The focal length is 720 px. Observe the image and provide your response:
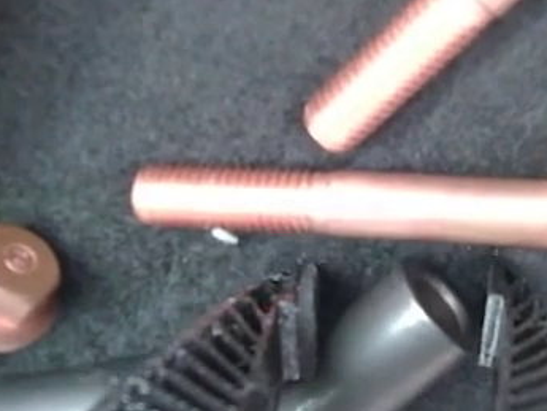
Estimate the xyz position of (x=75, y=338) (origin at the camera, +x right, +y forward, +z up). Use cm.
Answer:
(-3.6, 13.9, -2.5)

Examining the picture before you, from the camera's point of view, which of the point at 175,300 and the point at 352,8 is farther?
the point at 175,300

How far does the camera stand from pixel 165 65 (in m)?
0.108

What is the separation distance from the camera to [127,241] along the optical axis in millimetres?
126

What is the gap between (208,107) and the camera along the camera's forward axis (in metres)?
0.111

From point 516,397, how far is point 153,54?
0.231ft

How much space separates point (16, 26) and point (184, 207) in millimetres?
36

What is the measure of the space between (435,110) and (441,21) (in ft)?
0.052

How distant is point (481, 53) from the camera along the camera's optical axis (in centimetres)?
10.0

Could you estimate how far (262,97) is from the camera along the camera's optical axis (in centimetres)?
10.9

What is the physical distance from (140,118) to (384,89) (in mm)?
39

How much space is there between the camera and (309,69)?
10.5cm

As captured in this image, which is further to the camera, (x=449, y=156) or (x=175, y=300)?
(x=175, y=300)

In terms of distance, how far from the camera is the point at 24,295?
4.74 inches

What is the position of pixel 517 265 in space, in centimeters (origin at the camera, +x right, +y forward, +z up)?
(4.0, 11.5, -1.0)

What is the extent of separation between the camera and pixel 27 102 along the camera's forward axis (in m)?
0.115

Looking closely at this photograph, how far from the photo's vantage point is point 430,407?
5.25 inches

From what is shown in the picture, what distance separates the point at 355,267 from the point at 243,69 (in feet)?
0.128

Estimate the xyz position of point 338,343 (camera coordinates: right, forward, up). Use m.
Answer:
(0.011, 0.122, -0.023)
